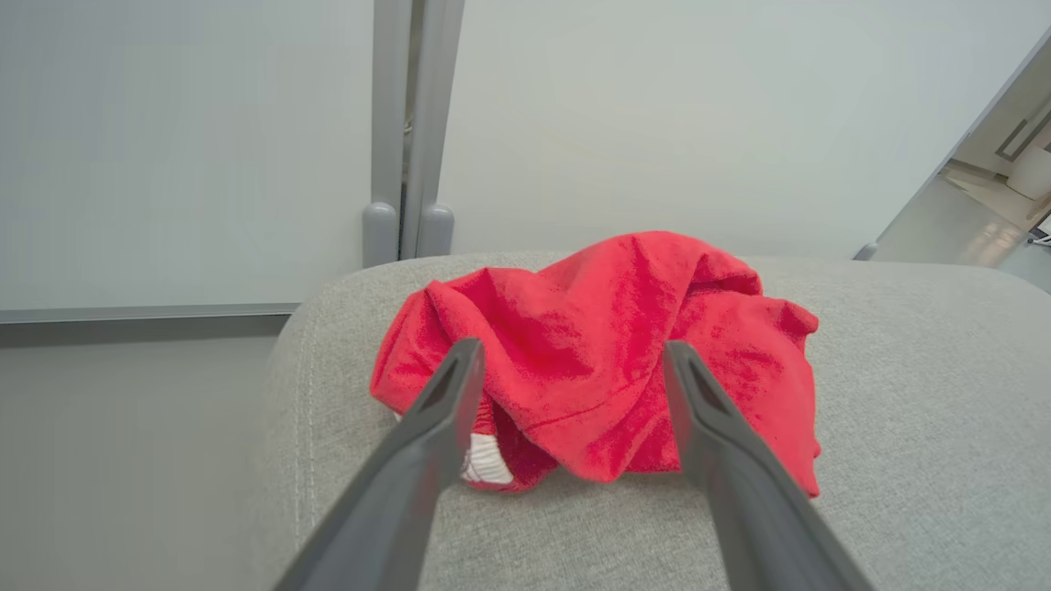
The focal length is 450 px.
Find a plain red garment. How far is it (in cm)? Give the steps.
Position in the image: (575, 322)
Edge pixels: (594, 480), (598, 244)
Span in the image = √((598 - 594)² + (480 - 244)²) = 236 px
True span ≈ 10.7 cm
Depth = focal length · true span / span in the image = 450 · 10.7 / 236 = 20.4 cm
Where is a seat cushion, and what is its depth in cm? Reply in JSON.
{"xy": [982, 429], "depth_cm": 31.0}
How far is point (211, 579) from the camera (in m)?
0.42
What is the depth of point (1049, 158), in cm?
306.2
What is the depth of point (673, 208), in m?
0.70
